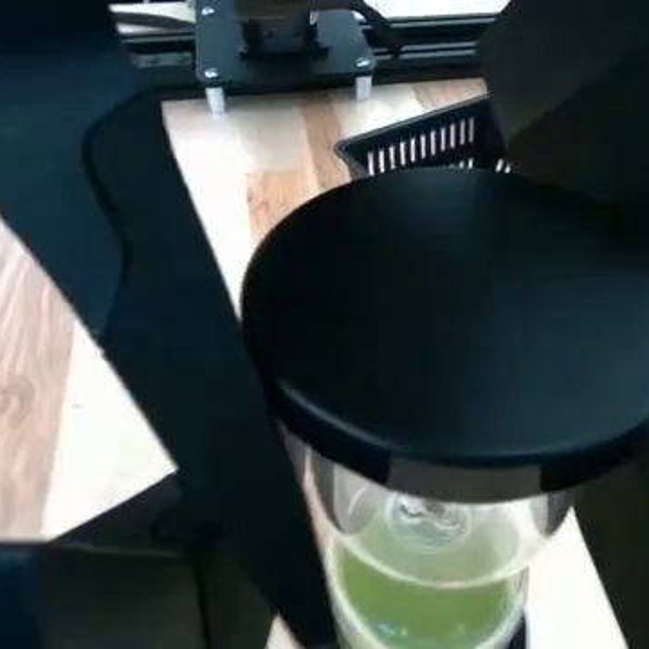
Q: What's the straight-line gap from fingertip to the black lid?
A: 5.4 cm.
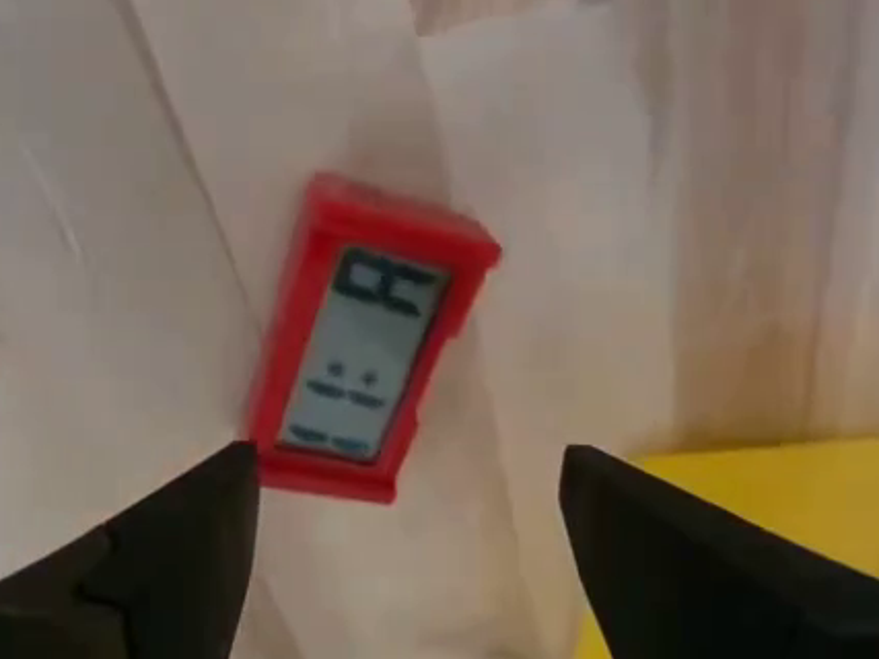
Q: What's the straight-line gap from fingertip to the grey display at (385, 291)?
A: 3.4 cm.
